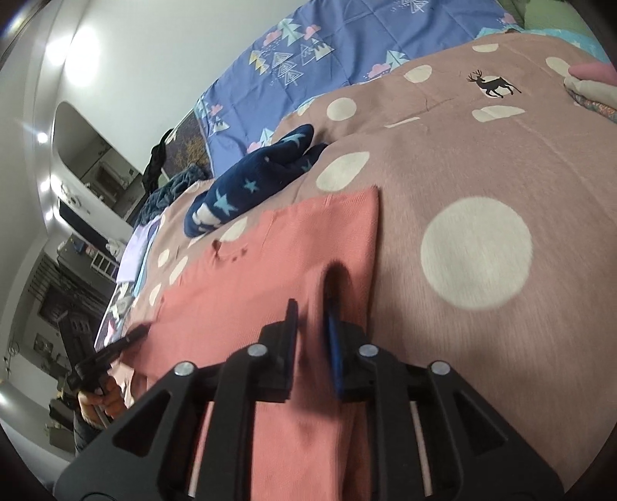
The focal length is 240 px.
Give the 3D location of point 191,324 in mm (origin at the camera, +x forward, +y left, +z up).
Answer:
(240, 137, -93)

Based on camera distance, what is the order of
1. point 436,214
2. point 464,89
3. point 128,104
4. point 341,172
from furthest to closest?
point 128,104, point 464,89, point 341,172, point 436,214

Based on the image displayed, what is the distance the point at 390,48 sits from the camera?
578 millimetres

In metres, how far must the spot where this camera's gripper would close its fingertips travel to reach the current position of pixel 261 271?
0.106

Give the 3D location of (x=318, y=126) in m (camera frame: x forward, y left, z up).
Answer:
(0.489, -0.022, 0.267)

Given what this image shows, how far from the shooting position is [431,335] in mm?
99

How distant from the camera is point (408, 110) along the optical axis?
364mm

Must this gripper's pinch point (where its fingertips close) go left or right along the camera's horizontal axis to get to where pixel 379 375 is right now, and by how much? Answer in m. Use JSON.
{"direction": "right", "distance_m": 0.022}

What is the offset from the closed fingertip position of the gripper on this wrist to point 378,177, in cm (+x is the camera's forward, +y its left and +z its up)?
(6.4, -5.9, 9.4)

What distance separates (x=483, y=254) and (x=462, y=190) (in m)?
0.052

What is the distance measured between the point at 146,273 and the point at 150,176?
94.2 centimetres

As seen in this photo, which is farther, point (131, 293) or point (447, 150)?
point (131, 293)

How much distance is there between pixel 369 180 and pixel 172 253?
66.9 cm

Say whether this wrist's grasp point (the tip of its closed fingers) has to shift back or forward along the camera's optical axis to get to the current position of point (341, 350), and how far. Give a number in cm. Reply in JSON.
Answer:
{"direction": "back", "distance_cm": 4.4}

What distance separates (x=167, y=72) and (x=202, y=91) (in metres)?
0.320

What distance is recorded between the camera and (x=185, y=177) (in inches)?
42.74

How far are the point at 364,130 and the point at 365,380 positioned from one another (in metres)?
0.436

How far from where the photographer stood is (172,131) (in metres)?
1.122

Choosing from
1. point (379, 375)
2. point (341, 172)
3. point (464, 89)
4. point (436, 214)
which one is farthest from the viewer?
point (464, 89)

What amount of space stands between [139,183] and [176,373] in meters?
4.277

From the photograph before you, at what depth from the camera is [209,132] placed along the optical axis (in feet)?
3.305

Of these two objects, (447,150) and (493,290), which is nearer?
(493,290)

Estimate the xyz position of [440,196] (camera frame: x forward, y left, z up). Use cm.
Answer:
(14.1, -8.9, 3.3)

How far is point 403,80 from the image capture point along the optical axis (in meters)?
0.388

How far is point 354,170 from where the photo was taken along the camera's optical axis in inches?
9.09

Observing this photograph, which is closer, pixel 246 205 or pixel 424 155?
pixel 424 155

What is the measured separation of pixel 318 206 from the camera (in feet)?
0.720
